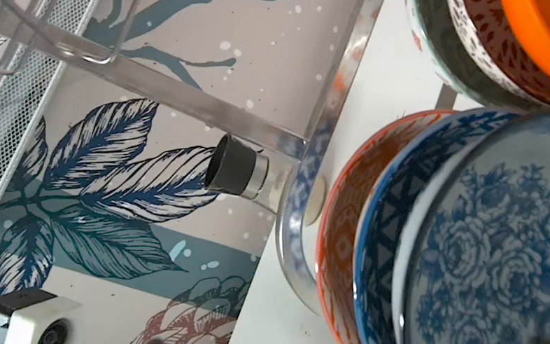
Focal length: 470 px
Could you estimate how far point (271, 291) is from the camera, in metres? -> 0.611 m.
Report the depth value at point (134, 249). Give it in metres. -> 0.709 m.
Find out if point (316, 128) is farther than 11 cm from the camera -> Yes.
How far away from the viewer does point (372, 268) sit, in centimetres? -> 16.5 cm.
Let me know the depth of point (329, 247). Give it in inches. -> 7.8 in.
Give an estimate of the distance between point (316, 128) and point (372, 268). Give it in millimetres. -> 99 mm.
